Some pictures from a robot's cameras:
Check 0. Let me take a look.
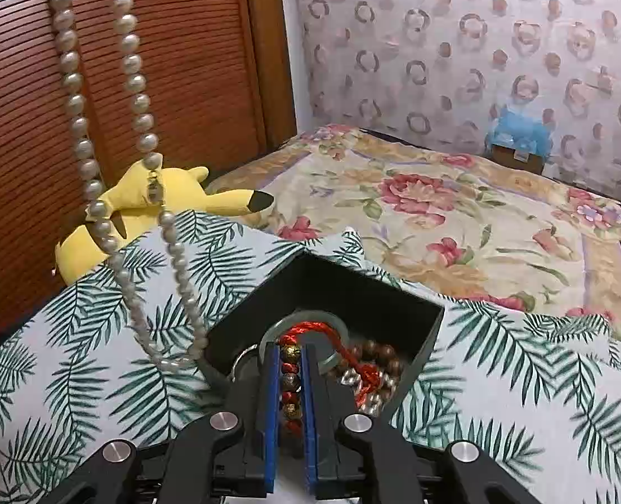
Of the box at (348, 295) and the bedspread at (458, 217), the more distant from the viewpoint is the bedspread.
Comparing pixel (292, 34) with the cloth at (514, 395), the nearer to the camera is the cloth at (514, 395).
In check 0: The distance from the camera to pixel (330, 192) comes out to 1082 mm.
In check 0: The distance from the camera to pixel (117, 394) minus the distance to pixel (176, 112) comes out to -768 mm.
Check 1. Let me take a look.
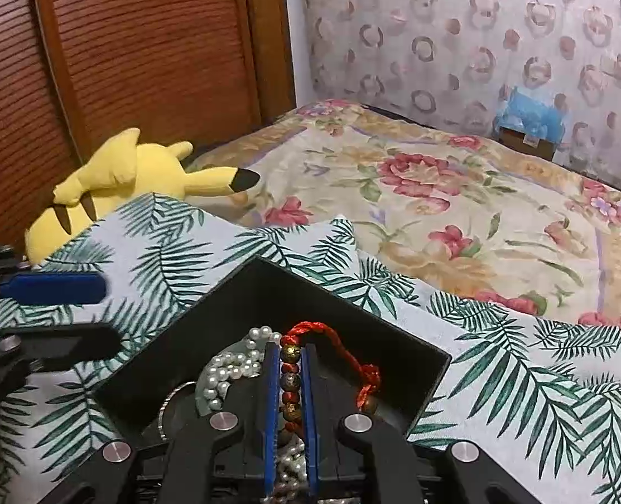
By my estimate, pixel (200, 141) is 1111 mm from the camera.
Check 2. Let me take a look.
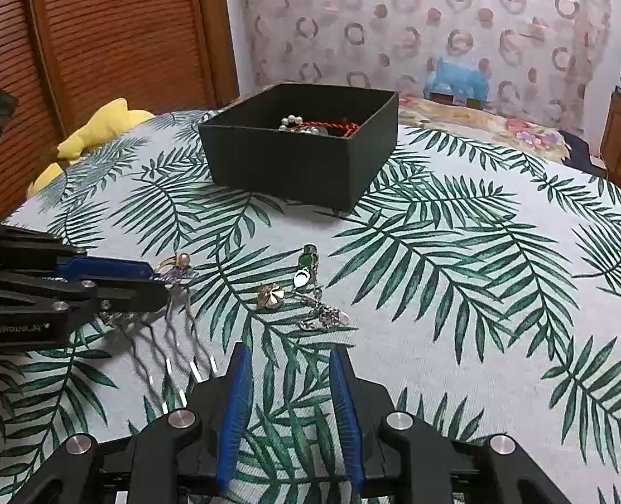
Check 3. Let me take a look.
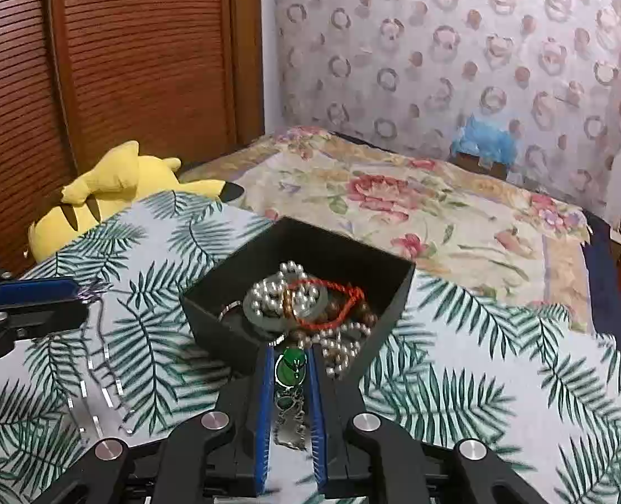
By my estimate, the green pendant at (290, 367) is 118 mm from the camera.
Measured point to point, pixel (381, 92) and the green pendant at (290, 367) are 2108 mm apart.
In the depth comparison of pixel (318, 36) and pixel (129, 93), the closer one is pixel (129, 93).
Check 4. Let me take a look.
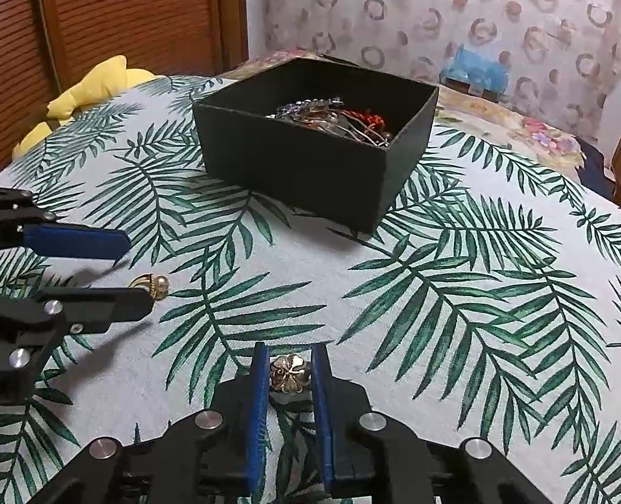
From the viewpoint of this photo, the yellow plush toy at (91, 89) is 558 mm away.
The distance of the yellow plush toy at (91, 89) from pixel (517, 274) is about 780 mm.
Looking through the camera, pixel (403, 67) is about 1813 mm away.
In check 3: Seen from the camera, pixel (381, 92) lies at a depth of 1912 mm.
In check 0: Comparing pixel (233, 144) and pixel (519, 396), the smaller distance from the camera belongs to pixel (519, 396).
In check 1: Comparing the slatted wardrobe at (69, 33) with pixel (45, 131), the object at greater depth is pixel (45, 131).
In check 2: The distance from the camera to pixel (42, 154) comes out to 766 mm.
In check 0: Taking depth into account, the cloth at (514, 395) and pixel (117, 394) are 328 mm apart.
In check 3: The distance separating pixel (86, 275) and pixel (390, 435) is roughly 375 mm.
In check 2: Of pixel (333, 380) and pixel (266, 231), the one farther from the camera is pixel (266, 231).
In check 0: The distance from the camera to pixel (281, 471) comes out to 195 mm.
